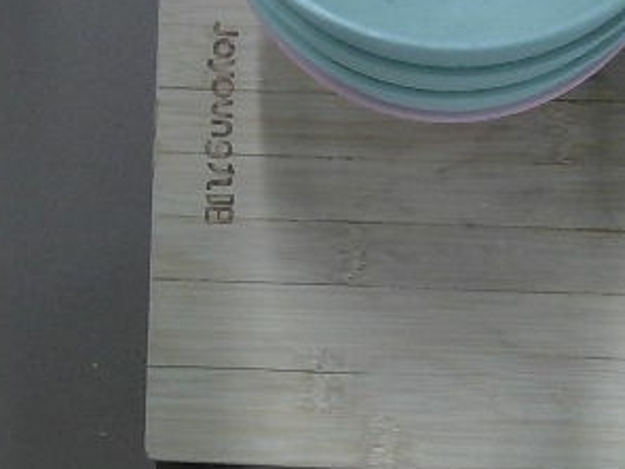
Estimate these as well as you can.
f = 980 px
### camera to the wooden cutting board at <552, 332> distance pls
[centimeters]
It's 33.2 centimeters away.

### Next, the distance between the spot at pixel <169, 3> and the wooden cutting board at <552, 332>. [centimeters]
About 17.6 centimeters, straight-line.

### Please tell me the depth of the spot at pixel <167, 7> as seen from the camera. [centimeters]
Roughly 35.5 centimeters.

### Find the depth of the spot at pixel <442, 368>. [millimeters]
Depth: 335 millimeters.

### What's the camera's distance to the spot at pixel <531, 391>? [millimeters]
It's 332 millimeters away.

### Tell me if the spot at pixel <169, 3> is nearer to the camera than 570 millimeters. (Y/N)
Y.

